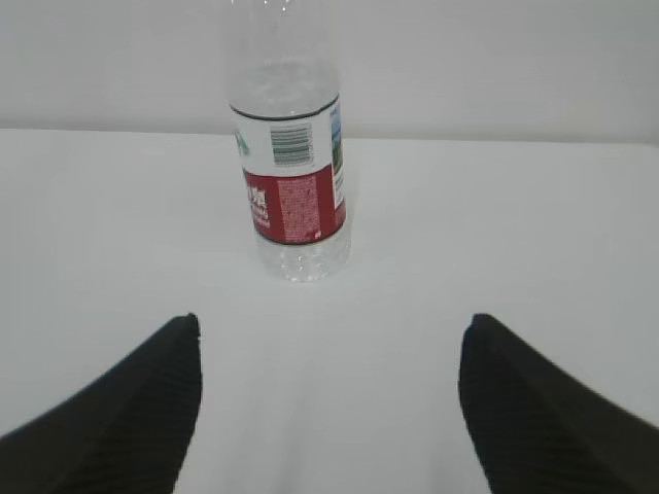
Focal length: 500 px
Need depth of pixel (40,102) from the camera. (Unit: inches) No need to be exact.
21 inches
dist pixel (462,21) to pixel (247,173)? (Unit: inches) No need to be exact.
10 inches
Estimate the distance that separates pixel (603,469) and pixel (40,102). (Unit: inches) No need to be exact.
24 inches
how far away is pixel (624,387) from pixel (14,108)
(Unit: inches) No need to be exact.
24 inches
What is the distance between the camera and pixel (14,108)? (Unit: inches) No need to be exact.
22 inches
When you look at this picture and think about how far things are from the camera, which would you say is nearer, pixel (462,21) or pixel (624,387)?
Pixel (624,387)
